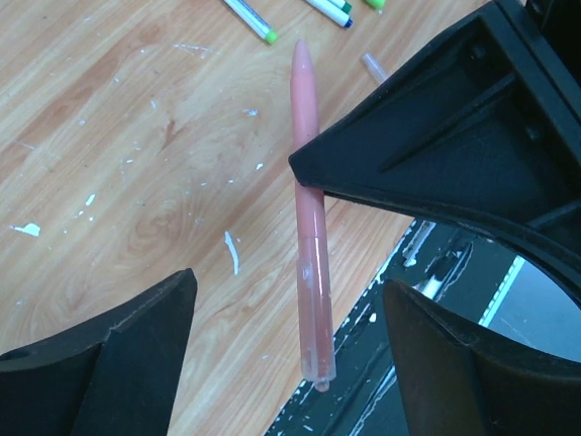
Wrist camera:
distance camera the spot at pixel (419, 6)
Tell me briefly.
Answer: The spot at pixel (419, 6) sits about 38.1 centimetres away.
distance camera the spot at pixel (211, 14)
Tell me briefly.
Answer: The spot at pixel (211, 14) sits about 31.2 centimetres away.
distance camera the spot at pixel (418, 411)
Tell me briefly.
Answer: The spot at pixel (418, 411) sits about 10.0 centimetres away.
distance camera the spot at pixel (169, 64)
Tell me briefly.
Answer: The spot at pixel (169, 64) sits about 29.8 centimetres away.
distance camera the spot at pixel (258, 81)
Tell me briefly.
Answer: The spot at pixel (258, 81) sits about 32.0 centimetres away.
